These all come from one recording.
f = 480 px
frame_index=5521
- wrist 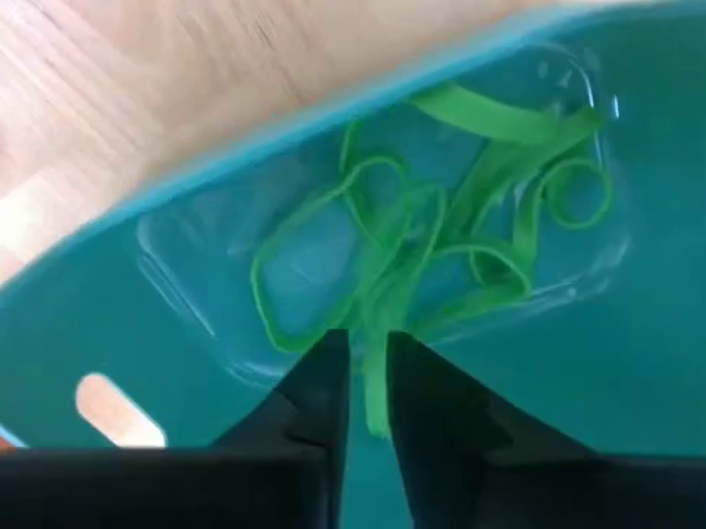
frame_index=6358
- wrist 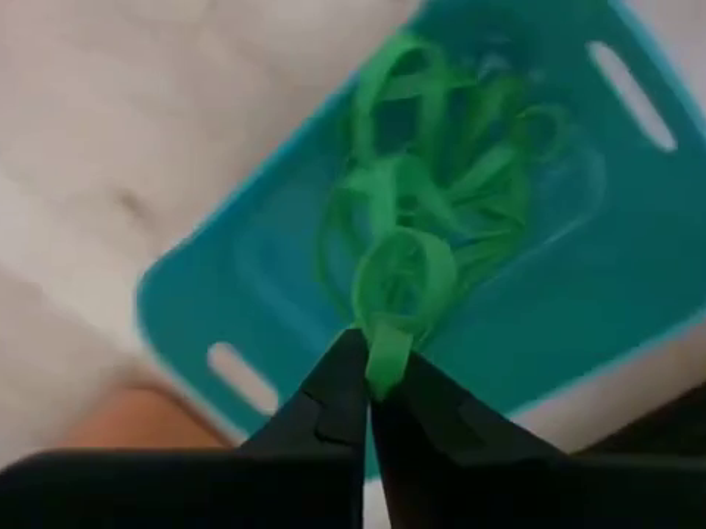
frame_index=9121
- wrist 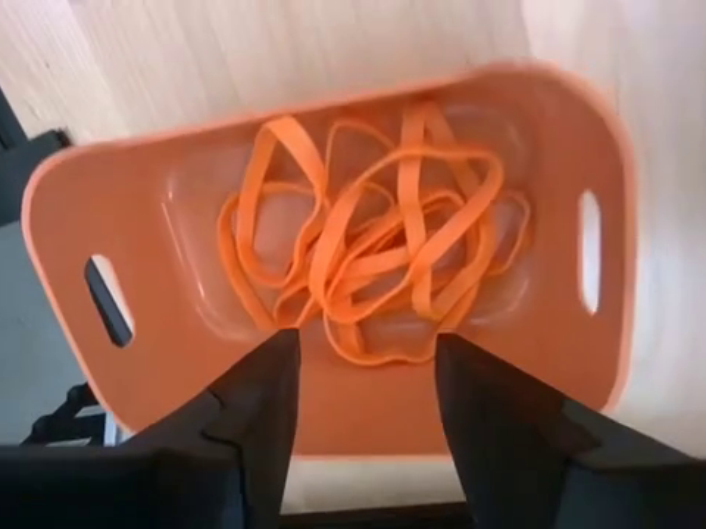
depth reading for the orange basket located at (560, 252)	148 millimeters
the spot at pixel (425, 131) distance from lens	143 millimeters
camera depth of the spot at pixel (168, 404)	165 millimeters
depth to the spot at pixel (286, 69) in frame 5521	111 millimeters
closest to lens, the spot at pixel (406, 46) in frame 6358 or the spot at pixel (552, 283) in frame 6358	The spot at pixel (406, 46) in frame 6358
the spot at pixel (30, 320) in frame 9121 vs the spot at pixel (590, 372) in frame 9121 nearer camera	The spot at pixel (590, 372) in frame 9121
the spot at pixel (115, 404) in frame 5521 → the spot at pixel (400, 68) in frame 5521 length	109 millimeters
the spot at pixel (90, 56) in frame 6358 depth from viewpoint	171 millimeters
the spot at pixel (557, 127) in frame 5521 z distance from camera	111 millimeters
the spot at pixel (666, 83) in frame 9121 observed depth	146 millimeters
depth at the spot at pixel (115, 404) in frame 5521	117 millimeters
